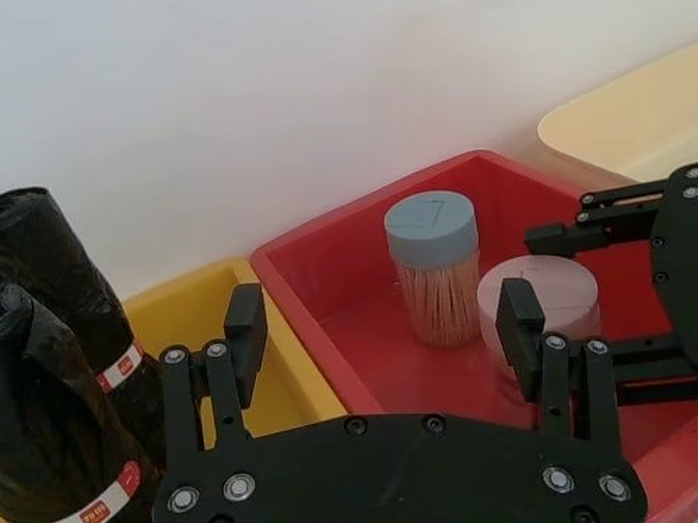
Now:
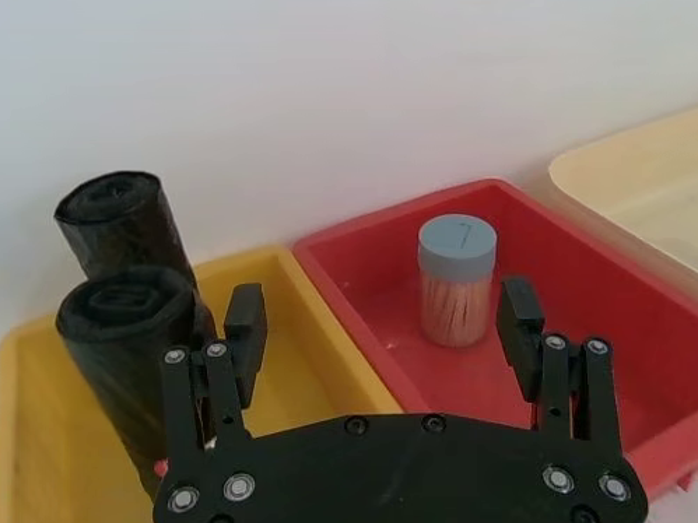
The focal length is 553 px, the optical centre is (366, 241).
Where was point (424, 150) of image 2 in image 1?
[387, 128]
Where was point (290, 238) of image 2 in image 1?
[246, 248]
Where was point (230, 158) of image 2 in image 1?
[154, 164]
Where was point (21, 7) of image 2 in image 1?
out of view
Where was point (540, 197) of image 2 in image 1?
[535, 164]
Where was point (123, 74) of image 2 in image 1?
[6, 83]
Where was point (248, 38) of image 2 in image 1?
[145, 23]
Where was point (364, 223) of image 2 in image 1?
[330, 219]
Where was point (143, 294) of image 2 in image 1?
out of view
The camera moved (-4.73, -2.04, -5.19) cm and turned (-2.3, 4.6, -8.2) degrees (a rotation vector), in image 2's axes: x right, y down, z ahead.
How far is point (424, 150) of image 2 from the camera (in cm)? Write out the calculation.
Match in image 1: (387, 128)
Lens distortion: small
Without the rotation = (387, 128) rotated by (2.3, -4.6, 8.2) degrees = (360, 106)
Disparity in x = 360 − 424 = -64 px
Pixels from centre = 360 − 366 = -6 px
Depth = (focal length × move right − pixels from centre × move ahead) ÷ disparity = (553 × (-4.73) − (-6) × (-5.19)) ÷ (-64) = (-2615.69 − 31.14) ÷ (-64) = -2646.83 ÷ (-64) = 41.4 cm
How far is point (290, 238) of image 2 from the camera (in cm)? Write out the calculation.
Match in image 1: (246, 248)
Lens distortion: small
Without the rotation = (246, 248) rotated by (2.3, -4.6, 8.2) degrees = (200, 205)
Disparity in x = 200 − 290 = -90 px
Pixels from centre = 200 − 366 = -166 px
Depth = (focal length × move right − pixels from centre × move ahead) ÷ disparity = (553 × (-4.73) − (-166) × (-5.19)) ÷ (-90) = (-2615.69 − 861.54) ÷ (-90) = -3477.23 ÷ (-90) = 38.6 cm
